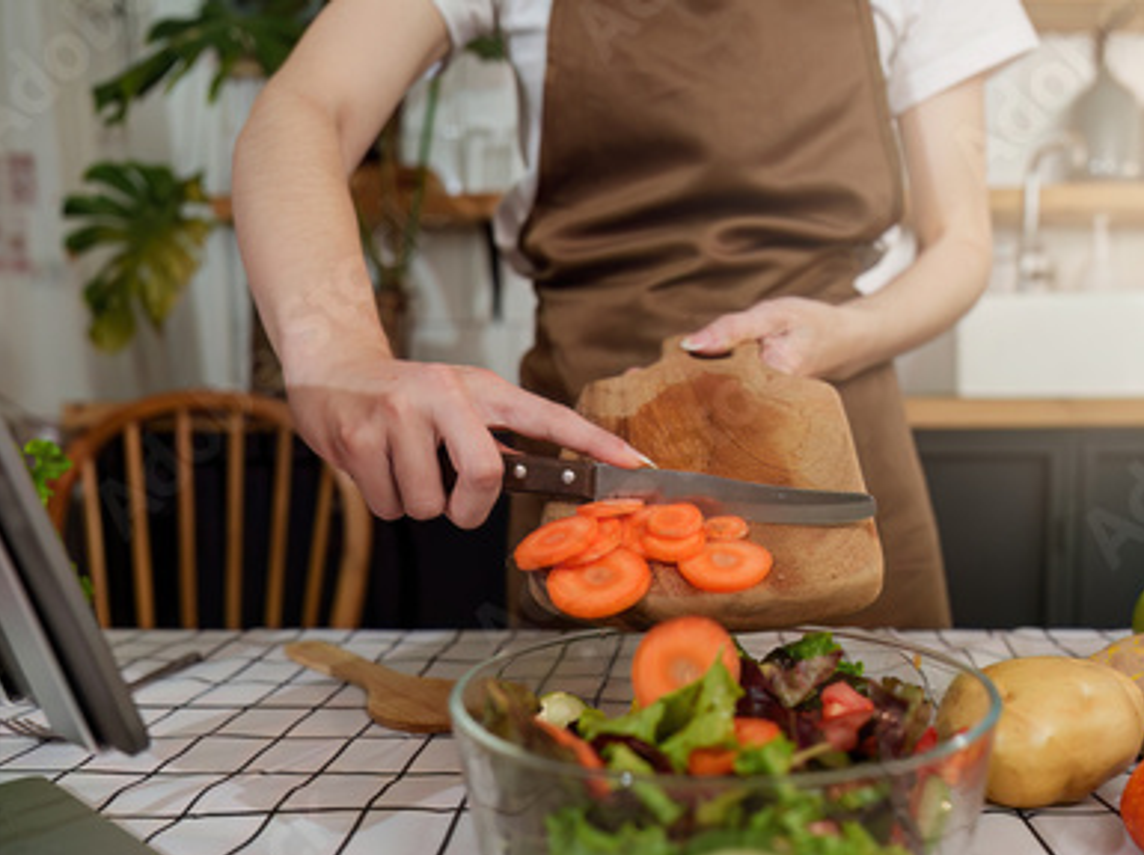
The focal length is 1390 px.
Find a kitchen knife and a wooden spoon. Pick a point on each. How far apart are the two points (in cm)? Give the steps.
Kitchen knife: at (681, 491), depth ~ 74.4 cm
Wooden spoon: at (381, 687), depth ~ 76.2 cm
Offset across the image ~ 19.7 cm
Depth offset = 76.2 - 74.4 = 1.8 cm
Distance = sqrt(offset across the image**2 + depth offset**2) = sqrt(19.7**2 + 1.8**2) = 19.8 cm
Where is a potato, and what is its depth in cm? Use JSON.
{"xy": [1050, 725], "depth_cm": 61.5}
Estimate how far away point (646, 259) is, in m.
1.040
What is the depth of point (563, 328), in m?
1.056
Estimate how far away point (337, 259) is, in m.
0.827
